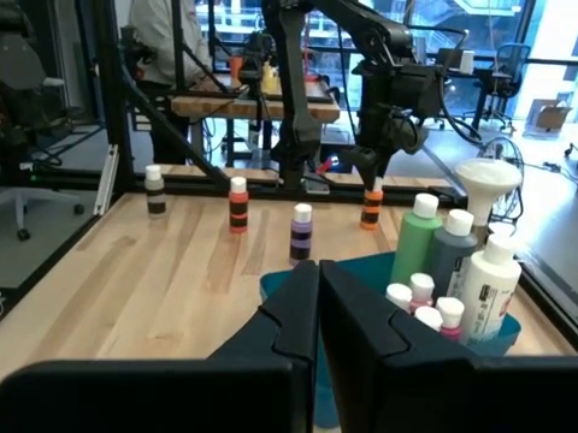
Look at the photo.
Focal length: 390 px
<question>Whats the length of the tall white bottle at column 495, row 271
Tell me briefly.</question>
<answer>Around 4.6 inches long.</answer>
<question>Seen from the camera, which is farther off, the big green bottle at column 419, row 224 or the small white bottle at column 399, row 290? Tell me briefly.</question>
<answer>The big green bottle is the more distant one.</answer>
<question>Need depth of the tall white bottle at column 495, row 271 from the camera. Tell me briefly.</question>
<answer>15.4 inches, roughly.</answer>
